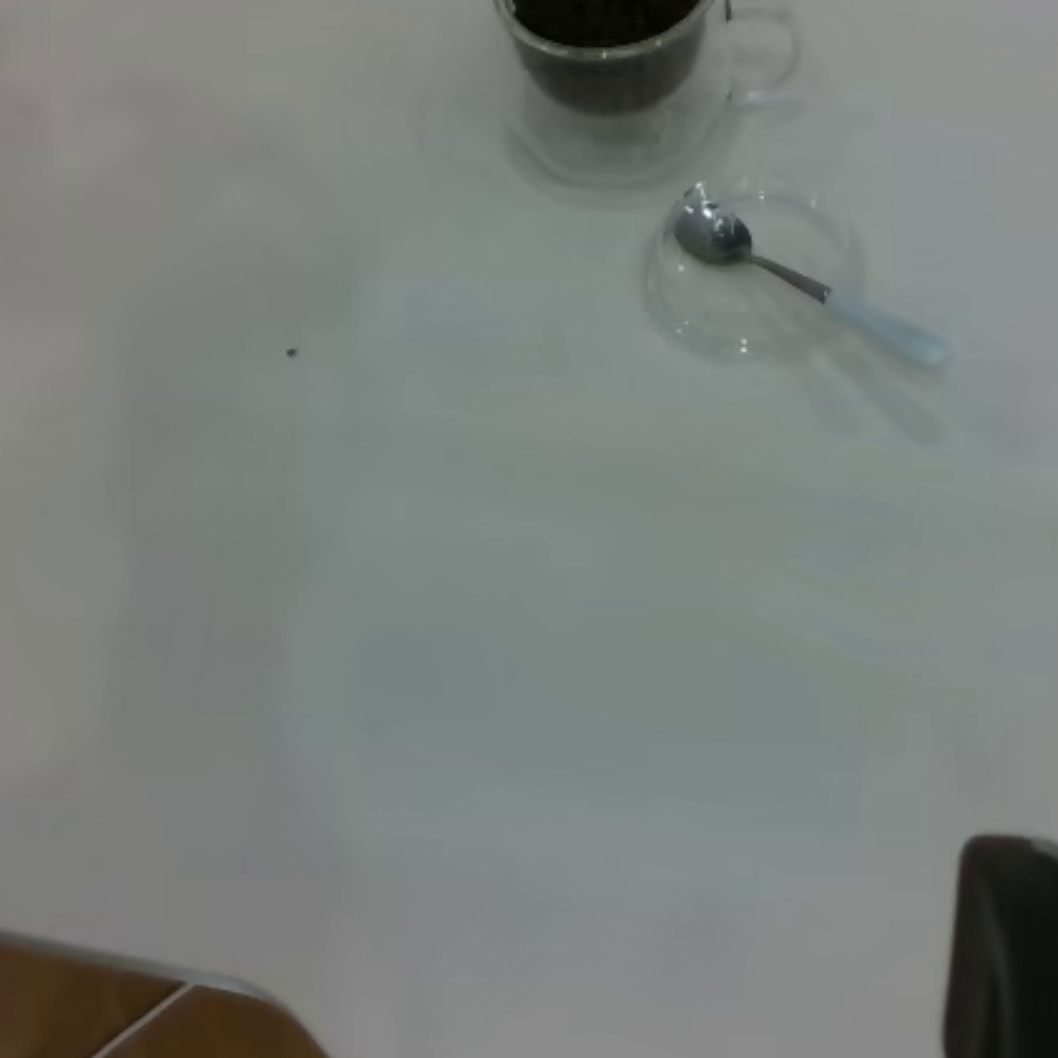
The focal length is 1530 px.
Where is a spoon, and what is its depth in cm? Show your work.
Location: (709, 234)
Endpoints: (681, 211), (926, 368)
Apparent size = sqrt((926 - 681)^2 + (368 - 211)^2) = 291 px
Real size: about 11.6 cm
Distance from the camera = focal length * real size / apparent size = 1530 * 11.6 / 291 = 61.0 cm
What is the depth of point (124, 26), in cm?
70.0
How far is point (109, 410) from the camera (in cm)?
58.5
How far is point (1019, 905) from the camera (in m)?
0.109
